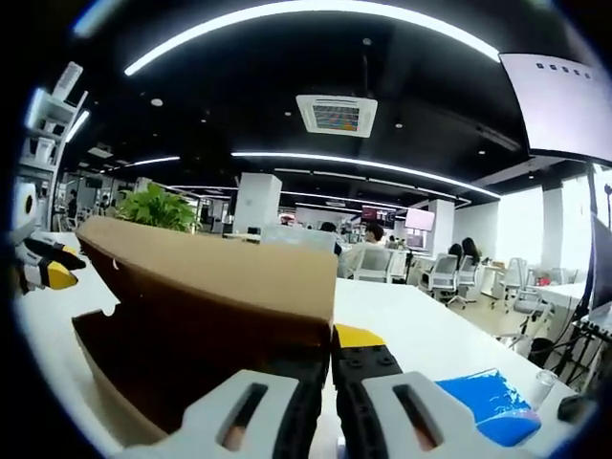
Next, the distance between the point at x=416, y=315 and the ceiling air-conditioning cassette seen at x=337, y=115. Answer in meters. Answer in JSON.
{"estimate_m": 2.47}
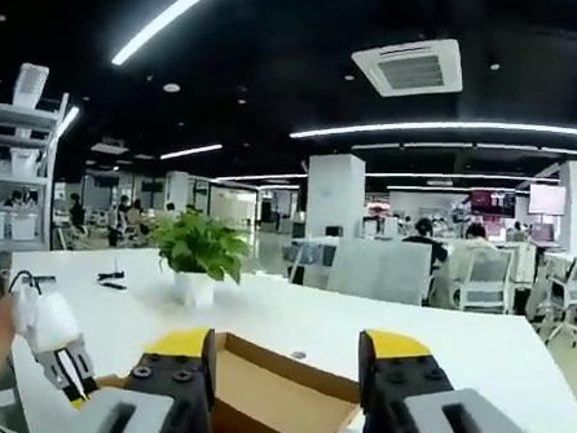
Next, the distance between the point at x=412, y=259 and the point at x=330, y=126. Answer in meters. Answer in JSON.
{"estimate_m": 3.44}
